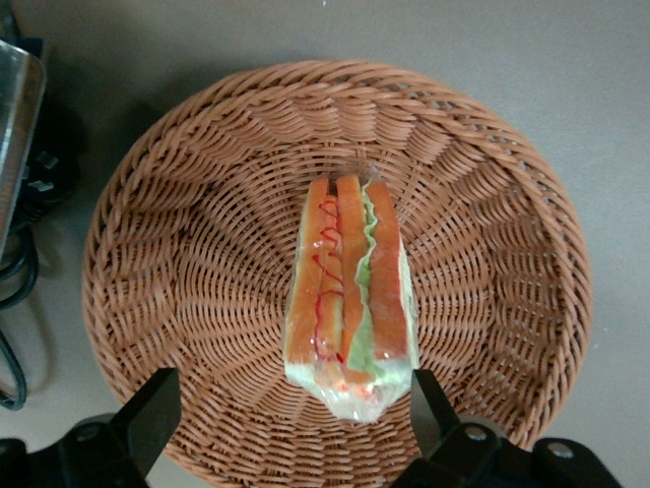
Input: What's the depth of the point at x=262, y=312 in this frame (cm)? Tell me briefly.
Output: About 27.1 cm from the camera.
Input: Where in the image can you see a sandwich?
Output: x=350, y=295
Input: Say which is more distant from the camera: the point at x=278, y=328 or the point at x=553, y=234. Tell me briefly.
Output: The point at x=278, y=328 is the more distant one.
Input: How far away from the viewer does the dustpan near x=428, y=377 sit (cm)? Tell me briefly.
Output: This photo doesn't show any dustpan.
